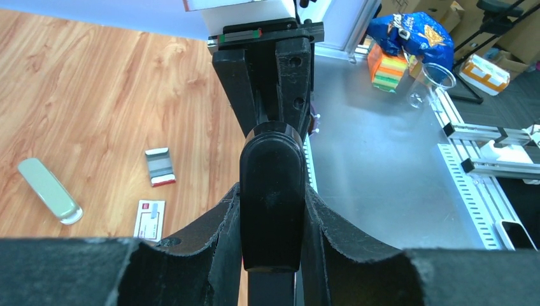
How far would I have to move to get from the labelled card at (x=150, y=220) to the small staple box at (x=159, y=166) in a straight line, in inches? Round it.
Close to 4 inches.
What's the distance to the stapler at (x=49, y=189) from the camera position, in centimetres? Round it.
38 centimetres or so.
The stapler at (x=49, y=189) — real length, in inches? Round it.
About 4 inches.
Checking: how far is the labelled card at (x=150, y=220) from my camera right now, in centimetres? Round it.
The depth is 42 centimetres.
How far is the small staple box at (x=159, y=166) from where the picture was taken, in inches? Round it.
It's 19 inches away.
